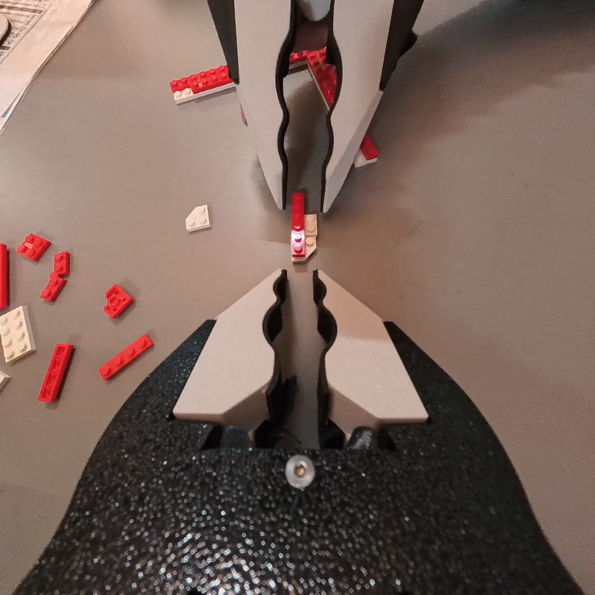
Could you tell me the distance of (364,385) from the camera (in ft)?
0.234

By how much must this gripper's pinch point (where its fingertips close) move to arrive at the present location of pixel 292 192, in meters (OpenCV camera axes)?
(-0.004, -0.058, 0.022)

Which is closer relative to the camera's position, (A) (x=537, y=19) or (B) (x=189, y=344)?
(B) (x=189, y=344)

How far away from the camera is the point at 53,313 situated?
0.161m

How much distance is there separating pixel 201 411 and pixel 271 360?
24 millimetres

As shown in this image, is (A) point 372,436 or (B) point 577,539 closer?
(A) point 372,436

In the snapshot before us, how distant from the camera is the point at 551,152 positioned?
16.7 centimetres

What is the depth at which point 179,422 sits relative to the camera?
62 mm

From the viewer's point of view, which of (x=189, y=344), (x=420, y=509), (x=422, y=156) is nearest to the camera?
(x=420, y=509)

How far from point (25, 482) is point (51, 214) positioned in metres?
0.172

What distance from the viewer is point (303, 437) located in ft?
0.429

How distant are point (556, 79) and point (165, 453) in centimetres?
31.9

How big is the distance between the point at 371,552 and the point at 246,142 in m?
0.224

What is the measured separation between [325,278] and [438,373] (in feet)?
0.210

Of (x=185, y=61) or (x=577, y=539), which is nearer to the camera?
(x=577, y=539)

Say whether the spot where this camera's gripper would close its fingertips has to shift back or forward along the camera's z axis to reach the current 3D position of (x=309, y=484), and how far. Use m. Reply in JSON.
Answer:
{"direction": "back", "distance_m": 0.104}

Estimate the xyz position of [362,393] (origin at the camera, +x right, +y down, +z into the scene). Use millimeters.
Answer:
(18, 27, 69)

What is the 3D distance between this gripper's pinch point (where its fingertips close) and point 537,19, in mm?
289

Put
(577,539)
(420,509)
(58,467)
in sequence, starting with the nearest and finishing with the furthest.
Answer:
(420,509) → (577,539) → (58,467)

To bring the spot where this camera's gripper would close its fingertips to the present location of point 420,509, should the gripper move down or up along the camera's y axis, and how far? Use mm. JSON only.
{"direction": "down", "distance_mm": 53}

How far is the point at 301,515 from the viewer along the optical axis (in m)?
0.044

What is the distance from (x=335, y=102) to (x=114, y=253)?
0.165 meters

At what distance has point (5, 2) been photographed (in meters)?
0.268

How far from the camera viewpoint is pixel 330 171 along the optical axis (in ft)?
0.457

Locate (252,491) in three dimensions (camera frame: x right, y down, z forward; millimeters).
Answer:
(-8, 36, 47)

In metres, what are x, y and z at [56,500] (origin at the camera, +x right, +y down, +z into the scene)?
(-0.126, 0.106, 0.131)

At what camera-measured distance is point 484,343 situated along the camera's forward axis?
137 millimetres
